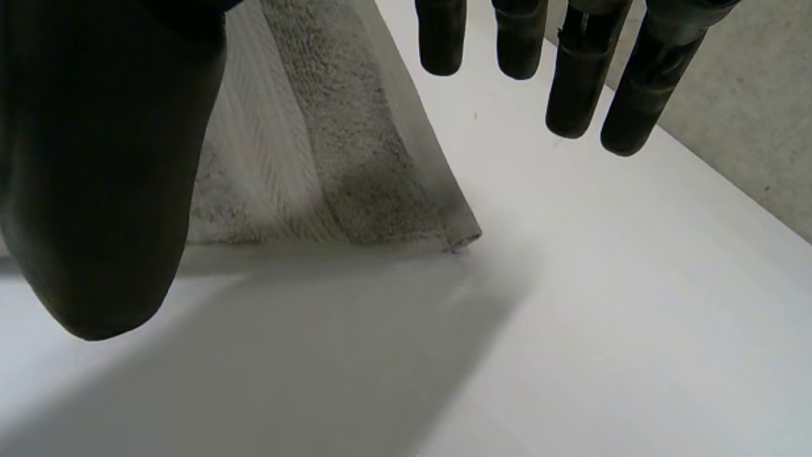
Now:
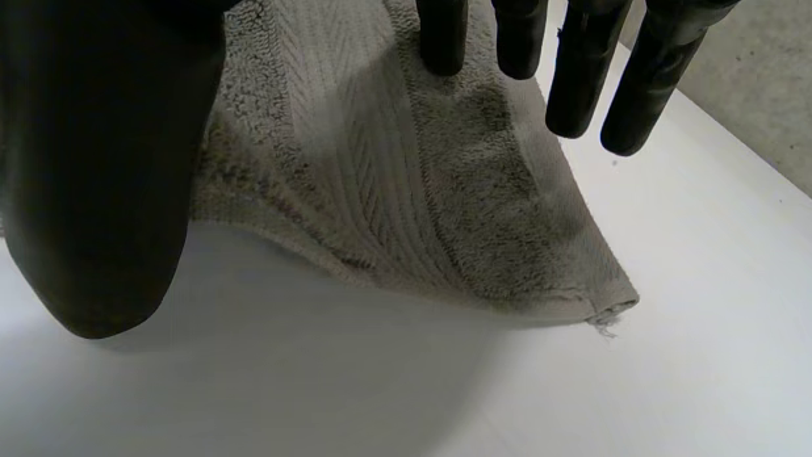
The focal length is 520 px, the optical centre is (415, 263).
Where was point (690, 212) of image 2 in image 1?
[543, 147]
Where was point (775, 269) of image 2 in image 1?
[611, 187]
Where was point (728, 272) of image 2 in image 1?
[569, 193]
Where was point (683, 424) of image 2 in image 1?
[519, 303]
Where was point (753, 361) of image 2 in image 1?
[579, 257]
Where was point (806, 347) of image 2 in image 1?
[624, 242]
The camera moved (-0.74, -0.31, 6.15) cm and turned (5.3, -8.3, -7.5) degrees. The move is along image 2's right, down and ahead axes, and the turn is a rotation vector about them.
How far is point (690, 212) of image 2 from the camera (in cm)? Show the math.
Same point in image 1: (543, 147)
Lens distortion: small
With the camera's turn undone = (543, 147) rotated by (-5.3, 8.3, 7.5) degrees = (635, 215)
Parallax in x = 635 - 690 = -55 px
Pixels from centre = 635 - 415 = 220 px
Depth = (focal length * move right - pixels from centre * move ahead) / parallax = (520 * (-0.74) - 220 * 6.15) / (-55) = (-384.8 - 1353) / (-55) = -1737.8 / (-55) = 31.6 cm
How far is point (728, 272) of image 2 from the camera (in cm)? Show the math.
Same point in image 1: (569, 193)
Lens distortion: small
With the camera's turn undone = (569, 193) rotated by (-5.3, 8.3, 7.5) degrees = (659, 266)
Parallax in x = 659 - 728 = -69 px
Pixels from centre = 659 - 415 = 244 px
Depth = (focal length * move right - pixels from centre * move ahead) / parallax = (520 * (-0.74) - 244 * 6.15) / (-69) = (-384.8 - 1500.6) / (-69) = -1885.4 / (-69) = 27.3 cm
